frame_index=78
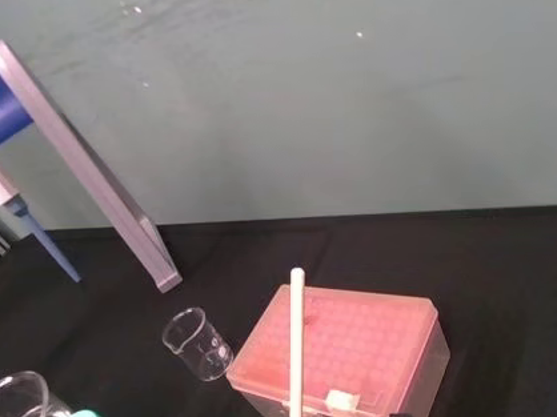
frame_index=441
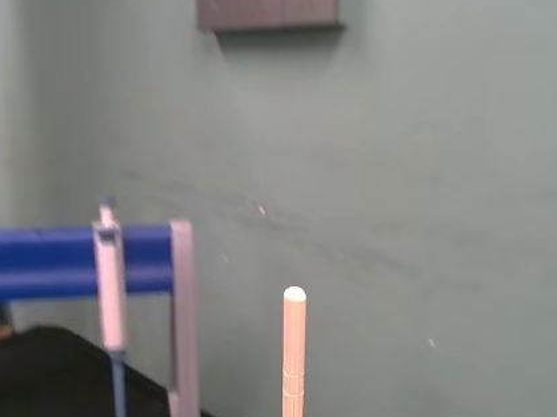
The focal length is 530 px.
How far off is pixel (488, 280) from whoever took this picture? Around 68.7 centimeters.
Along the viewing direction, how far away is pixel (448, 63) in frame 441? The depth is 67.8 centimeters.
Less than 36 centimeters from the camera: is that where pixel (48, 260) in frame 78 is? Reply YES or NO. NO
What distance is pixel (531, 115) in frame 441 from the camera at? Approximately 62.9 centimeters.
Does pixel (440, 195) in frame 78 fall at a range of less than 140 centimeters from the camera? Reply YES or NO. YES
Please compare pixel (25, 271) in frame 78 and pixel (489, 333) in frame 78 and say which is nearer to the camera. Looks like pixel (489, 333) in frame 78.
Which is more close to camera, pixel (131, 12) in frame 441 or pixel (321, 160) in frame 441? Pixel (321, 160) in frame 441 sits closer.
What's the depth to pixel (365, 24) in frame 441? Depth: 73.6 centimeters.
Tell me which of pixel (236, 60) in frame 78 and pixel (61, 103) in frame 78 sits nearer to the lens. Pixel (236, 60) in frame 78 is nearer the lens.
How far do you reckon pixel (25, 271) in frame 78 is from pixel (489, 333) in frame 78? They're about 66.4 centimeters apart.
